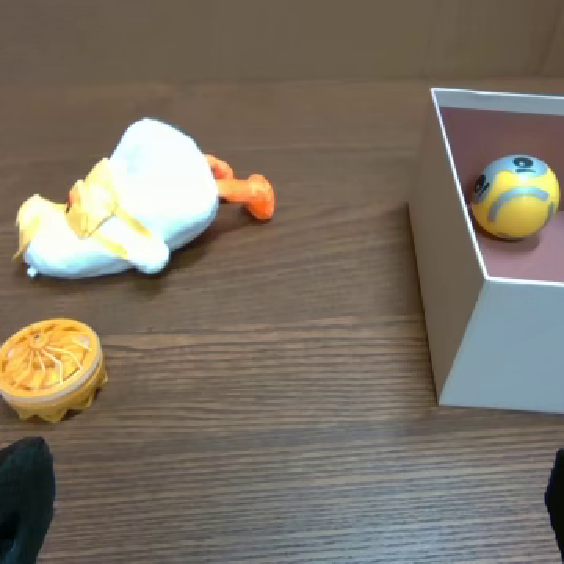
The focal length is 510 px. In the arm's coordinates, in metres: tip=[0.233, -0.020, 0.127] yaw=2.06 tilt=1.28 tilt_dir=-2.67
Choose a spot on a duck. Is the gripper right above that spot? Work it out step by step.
Duck: at (137, 210)
Where the gripper would land: below the image
Gap right in the image: about -0.095 m
Gap up in the image: about 0.205 m
Image right, in the arm's axes = (cos(yaw), sin(yaw)) = (cos(2.06), sin(2.06)) = (-0.470, 0.883)
Image up, in the arm's axes = (-sin(yaw), cos(yaw)) = (-0.883, -0.470)
Move = gap right * image right + gap up * image up = -0.095 * (-0.470, 0.883) + 0.205 * (-0.883, -0.470) = (-0.136, -0.180) m
New position = tip + move = (0.233, -0.020) + (-0.136, -0.180) = (0.097, -0.200) m
Length of the move = sqrt((-0.136)^2 + (-0.180)^2) = 0.226 m
Lined up (within 0.02 m)? 0.226 >= 0.02, so no
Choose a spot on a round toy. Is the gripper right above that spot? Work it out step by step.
Round toy: at (516, 188)
Where the gripper would land: below the image
Gap right in the image: about 0.144 m
Gap up in the image: about 0.241 m
Image right, in the arm's axes = (cos(yaw), sin(yaw)) = (cos(2.06), sin(2.06)) = (-0.470, 0.883)
Image up, in the arm's axes = (-sin(yaw), cos(yaw)) = (-0.883, -0.470)
Move = gap right * image right + gap up * image up = 0.144 * (-0.470, 0.883) + 0.241 * (-0.883, -0.470) = (-0.280, 0.014) m
New position = tip + move = (0.233, -0.020) + (-0.280, 0.014) = (-0.047, -0.006) m
Length of the move = sqrt((-0.280)^2 + 0.014^2) = 0.280 m
Lined up (within 0.02 m)? 0.280 >= 0.02, so no
